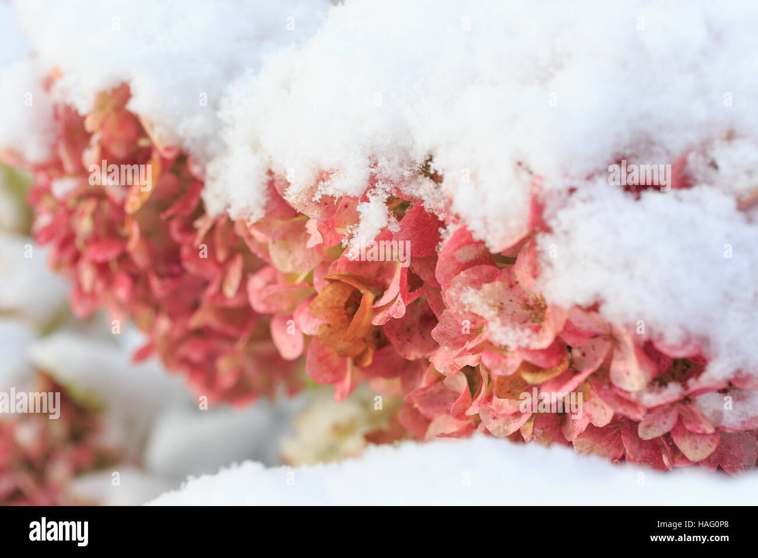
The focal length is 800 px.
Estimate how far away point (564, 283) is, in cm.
17.3
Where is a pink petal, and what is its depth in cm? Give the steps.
Location: (287, 336)
Endpoints: (278, 315), (294, 359)
Apparent span = √((294 - 278)² + (359 - 315)²) = 47 px
True span ≈ 1.4 cm
Distance from the camera = focal length × true span / apparent span = 800 × 1.4 / 47 = 23.8 cm
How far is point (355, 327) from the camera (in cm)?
21.4
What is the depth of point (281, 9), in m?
0.247
